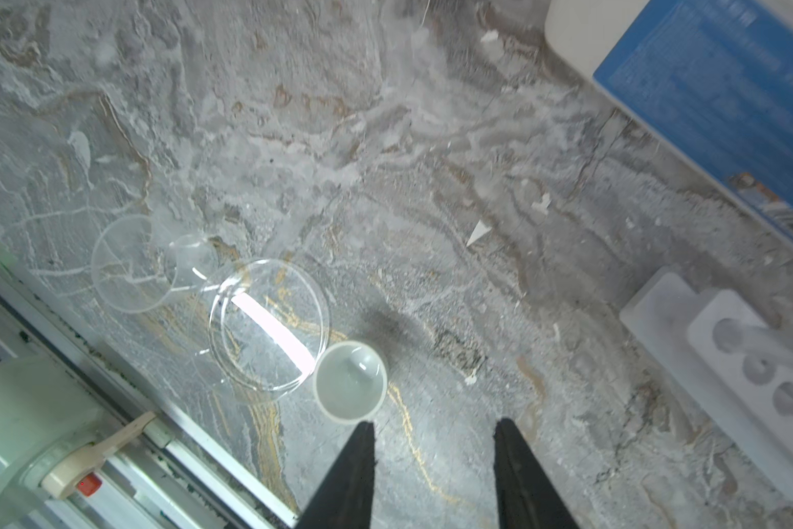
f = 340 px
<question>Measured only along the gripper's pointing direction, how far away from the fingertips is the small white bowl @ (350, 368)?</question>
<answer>~11.2 cm</answer>
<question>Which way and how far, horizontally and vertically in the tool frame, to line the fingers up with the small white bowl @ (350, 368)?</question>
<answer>Left 5.5 cm, down 8.9 cm</answer>
